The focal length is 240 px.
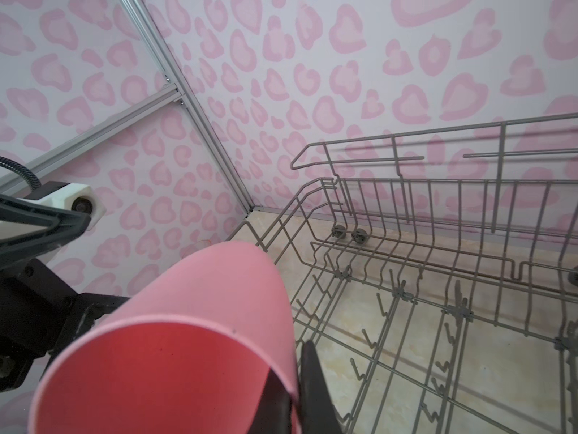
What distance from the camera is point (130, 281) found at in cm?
64.3

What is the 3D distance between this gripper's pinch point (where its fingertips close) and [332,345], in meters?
0.358

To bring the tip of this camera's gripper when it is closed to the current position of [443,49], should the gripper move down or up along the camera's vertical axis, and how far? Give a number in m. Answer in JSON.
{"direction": "up", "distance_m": 0.270}

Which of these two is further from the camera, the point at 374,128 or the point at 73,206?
the point at 374,128

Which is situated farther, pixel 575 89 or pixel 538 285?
pixel 538 285

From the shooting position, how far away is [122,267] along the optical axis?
2.060 feet

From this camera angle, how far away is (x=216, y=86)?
0.618 m

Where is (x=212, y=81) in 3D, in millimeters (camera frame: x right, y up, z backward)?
(-191, 319, -616)

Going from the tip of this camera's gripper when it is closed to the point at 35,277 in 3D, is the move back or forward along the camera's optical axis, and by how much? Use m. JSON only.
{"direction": "forward", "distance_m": 0.089}

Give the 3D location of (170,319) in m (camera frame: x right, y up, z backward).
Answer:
(-0.030, -0.025, -0.063)

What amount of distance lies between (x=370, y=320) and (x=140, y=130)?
67.2cm

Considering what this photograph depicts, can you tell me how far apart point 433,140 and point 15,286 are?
1.738ft

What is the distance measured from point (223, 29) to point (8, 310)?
54.5 cm

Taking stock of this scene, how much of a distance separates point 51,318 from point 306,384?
0.228m

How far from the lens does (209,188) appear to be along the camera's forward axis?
0.787m

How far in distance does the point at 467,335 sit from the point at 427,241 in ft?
0.576

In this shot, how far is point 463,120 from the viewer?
37.2cm

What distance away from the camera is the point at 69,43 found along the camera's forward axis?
511 millimetres

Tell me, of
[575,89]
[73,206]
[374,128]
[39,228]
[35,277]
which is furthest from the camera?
[374,128]

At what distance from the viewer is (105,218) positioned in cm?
59.1

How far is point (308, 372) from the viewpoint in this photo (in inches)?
2.95

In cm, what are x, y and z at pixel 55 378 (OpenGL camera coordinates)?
(-6.5, -4.2, -6.8)

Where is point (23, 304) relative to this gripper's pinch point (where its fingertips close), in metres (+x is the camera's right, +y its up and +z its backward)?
(-0.191, -0.008, -0.083)

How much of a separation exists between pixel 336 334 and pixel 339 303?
56 mm

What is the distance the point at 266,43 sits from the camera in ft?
1.569

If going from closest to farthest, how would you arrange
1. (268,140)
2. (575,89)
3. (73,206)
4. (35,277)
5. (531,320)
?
(35,277)
(73,206)
(575,89)
(531,320)
(268,140)

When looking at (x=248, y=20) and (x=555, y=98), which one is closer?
(x=555, y=98)
